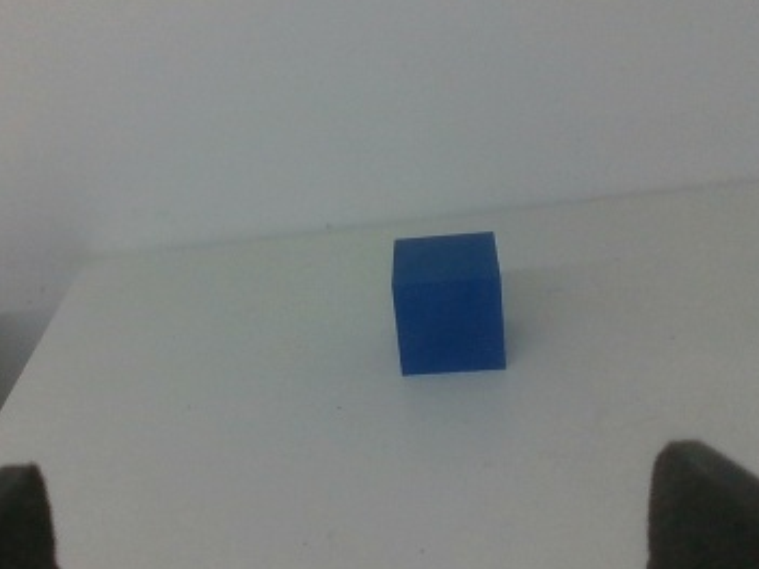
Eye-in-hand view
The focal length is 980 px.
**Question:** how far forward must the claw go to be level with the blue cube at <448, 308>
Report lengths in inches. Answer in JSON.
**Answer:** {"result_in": 13}

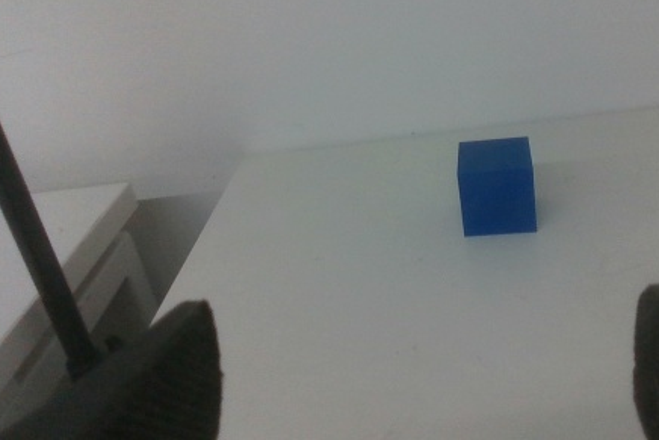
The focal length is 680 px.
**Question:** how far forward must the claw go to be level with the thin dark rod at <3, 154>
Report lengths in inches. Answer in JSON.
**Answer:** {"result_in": 12}

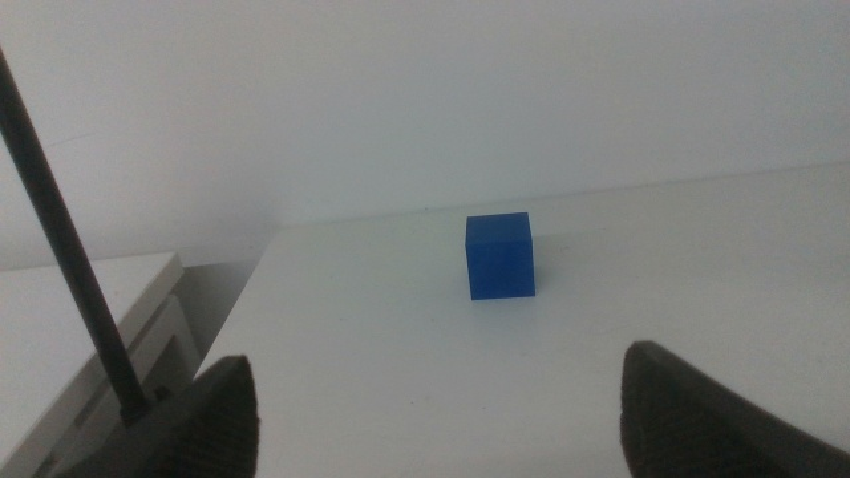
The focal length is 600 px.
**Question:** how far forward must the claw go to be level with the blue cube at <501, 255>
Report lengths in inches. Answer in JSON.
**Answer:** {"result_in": 12}

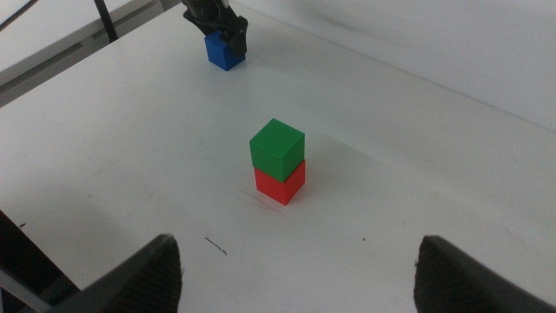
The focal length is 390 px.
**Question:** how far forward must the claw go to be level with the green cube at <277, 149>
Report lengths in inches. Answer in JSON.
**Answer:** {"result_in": 14}

